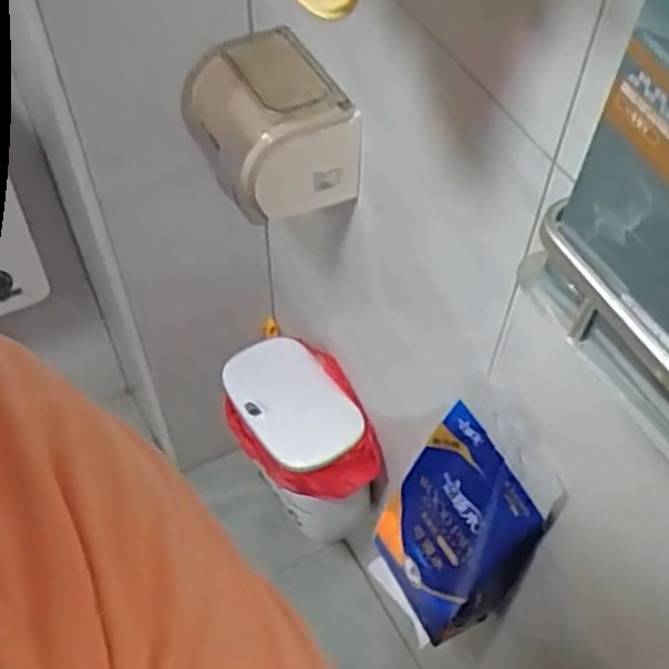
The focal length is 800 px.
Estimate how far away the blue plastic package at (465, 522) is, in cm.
91.7
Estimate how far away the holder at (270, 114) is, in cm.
85.6
